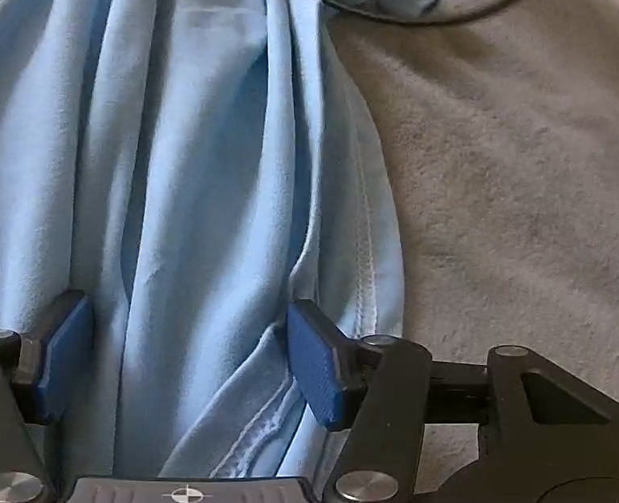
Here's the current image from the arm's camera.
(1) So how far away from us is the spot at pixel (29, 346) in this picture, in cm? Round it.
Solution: 11cm from the camera.
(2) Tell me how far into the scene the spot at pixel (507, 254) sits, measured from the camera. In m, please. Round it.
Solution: It's about 0.21m away.
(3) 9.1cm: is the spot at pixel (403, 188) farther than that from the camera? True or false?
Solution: True.
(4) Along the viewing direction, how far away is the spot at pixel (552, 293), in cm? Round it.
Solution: It's 21cm away.
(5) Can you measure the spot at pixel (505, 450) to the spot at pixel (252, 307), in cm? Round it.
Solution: Around 9cm.
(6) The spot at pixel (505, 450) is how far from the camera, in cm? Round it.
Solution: I'd estimate 8cm.
